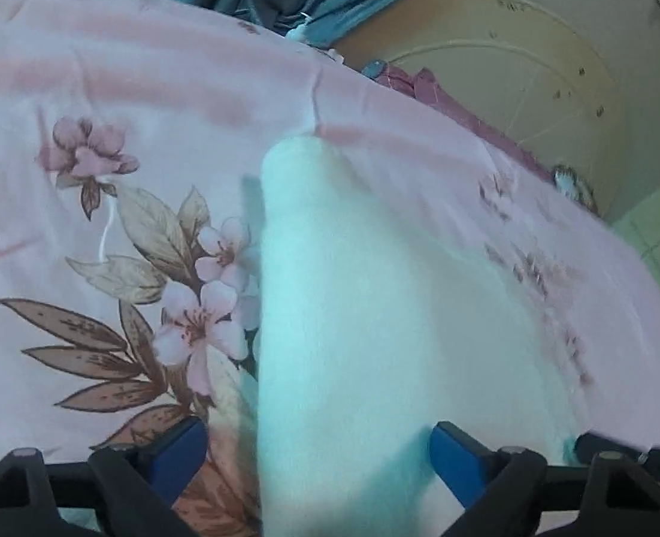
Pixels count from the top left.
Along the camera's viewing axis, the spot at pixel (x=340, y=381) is 14cm out.
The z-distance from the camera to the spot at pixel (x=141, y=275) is 16cm.
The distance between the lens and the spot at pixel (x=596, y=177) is 203cm.
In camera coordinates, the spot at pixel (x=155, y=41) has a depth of 27cm.
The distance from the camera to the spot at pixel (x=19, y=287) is 13cm.
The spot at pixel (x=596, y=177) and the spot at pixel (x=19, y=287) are 248cm apart.
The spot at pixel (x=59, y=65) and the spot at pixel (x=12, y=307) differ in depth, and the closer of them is the spot at pixel (x=12, y=307).
